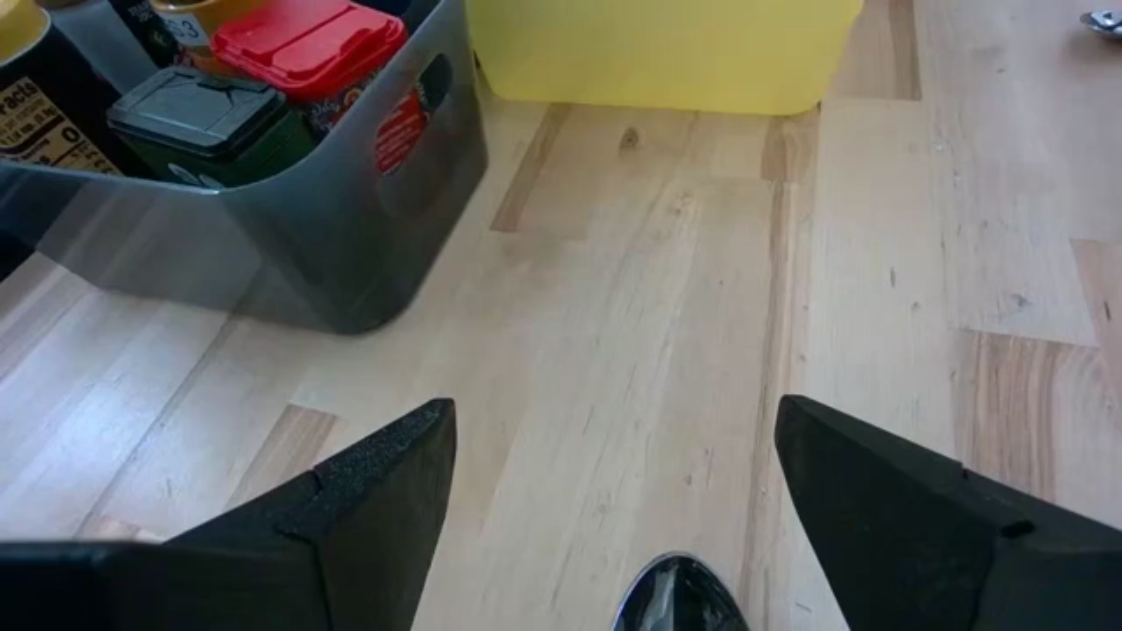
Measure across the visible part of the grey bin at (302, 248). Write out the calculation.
True size ≈ 18.1 cm
Opposite edges: (91, 283), (481, 130)
Size in the image = sqrt((481 - 91)^2 + (283 - 130)^2) = 419 px
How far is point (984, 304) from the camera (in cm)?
19.3
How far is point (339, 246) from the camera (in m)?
0.187
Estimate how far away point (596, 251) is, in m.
0.229
